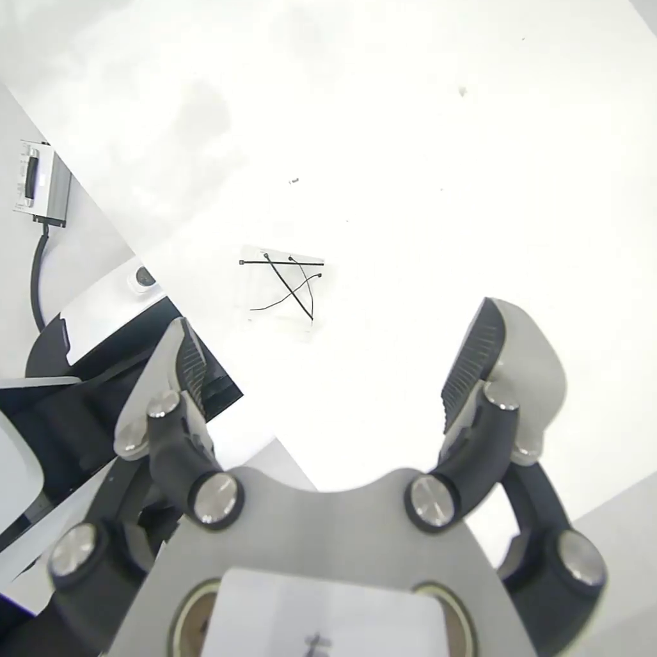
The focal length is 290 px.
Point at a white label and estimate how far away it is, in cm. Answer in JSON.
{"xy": [262, 613], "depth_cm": 4.3}
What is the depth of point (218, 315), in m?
0.353
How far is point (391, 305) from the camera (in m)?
0.334
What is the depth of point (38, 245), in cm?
106.7
